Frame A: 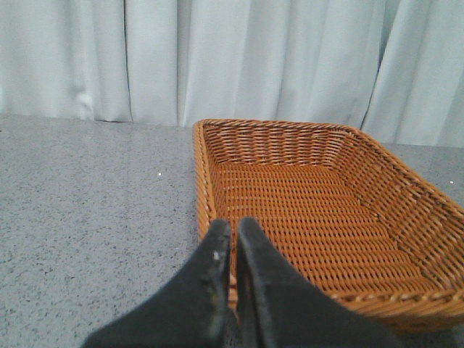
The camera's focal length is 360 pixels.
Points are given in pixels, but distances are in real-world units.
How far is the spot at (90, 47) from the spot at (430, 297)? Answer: 546 millimeters
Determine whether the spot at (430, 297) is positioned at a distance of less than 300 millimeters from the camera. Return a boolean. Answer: true
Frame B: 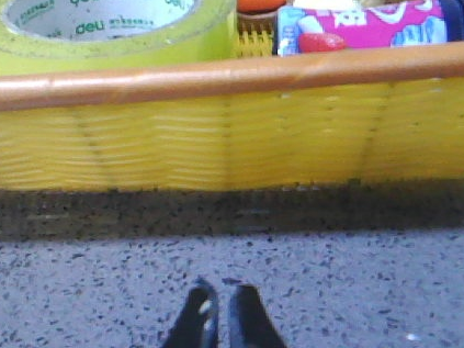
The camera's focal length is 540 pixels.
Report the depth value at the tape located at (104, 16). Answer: 264 millimeters
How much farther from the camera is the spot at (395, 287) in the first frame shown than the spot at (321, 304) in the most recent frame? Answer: 136 millimeters
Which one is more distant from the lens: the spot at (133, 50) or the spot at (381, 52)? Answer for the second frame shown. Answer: the spot at (133, 50)
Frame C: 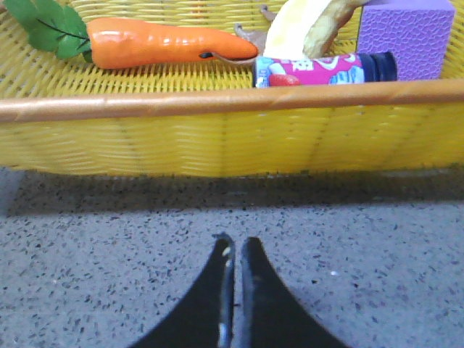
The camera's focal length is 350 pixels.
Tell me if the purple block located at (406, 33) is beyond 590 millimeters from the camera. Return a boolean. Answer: false
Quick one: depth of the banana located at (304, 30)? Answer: 272 millimeters
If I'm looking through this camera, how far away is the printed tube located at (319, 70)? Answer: 203 millimeters
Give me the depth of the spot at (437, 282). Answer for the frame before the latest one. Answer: 173 millimeters
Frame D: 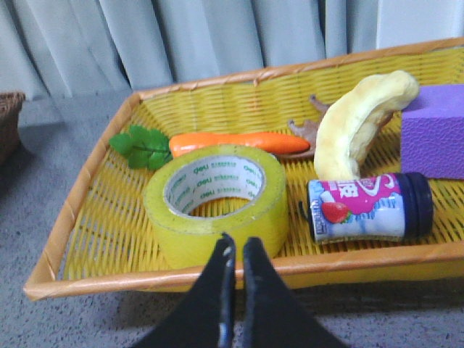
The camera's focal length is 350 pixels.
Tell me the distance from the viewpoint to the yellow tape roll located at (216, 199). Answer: 336 millimeters
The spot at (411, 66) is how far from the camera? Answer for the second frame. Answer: 137 millimeters
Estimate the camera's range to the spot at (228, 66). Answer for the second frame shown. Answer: 139 millimeters
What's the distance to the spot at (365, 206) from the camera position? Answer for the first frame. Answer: 424 millimeters
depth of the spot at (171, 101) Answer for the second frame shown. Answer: 143 millimeters
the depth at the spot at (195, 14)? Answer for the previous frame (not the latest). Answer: 371 millimeters
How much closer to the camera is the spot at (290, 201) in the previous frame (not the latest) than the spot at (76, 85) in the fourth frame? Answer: 441 millimeters
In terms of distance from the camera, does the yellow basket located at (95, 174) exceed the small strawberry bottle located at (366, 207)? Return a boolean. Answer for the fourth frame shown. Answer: true
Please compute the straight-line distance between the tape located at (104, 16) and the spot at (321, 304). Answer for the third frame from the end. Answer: 177 millimeters
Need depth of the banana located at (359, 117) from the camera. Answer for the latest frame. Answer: 305 millimeters
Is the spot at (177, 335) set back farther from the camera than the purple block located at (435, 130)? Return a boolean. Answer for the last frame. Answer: false
